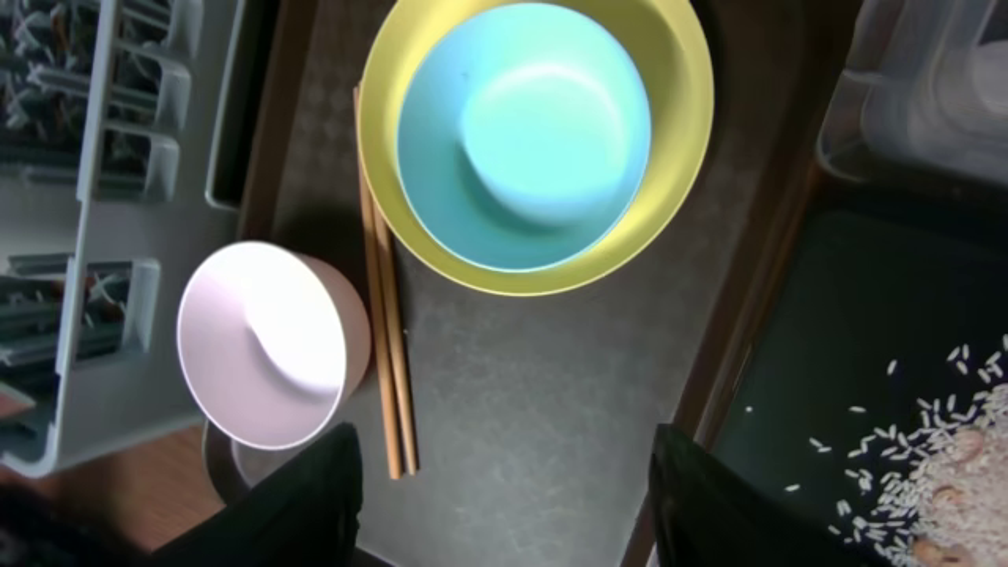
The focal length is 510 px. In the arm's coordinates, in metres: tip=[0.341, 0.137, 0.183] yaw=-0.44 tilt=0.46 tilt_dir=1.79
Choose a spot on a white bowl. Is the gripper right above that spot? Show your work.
White bowl: at (274, 329)
Spot straight below the gripper: (604, 322)
Offset right in the image ≈ -0.212 m
Offset up in the image ≈ -0.015 m
Image right, in the arm's axes = (cos(yaw), sin(yaw)) = (cos(-0.44), sin(-0.44)) = (0.905, -0.426)
Image up, in the arm's axes = (-sin(yaw), cos(yaw)) = (0.426, 0.905)
Move = offset right * image right + offset up * image up = -0.212 * (0.905, -0.426) + (-0.015) * (0.426, 0.905) = (-0.198, 0.077) m
Target = tip + move = (0.341, 0.137) + (-0.198, 0.077) = (0.143, 0.214) m
Distance to move = sqrt((-0.198)^2 + 0.077^2) = 0.212 m
Lined up (within 0.02 m)? 0.212 >= 0.02, so no
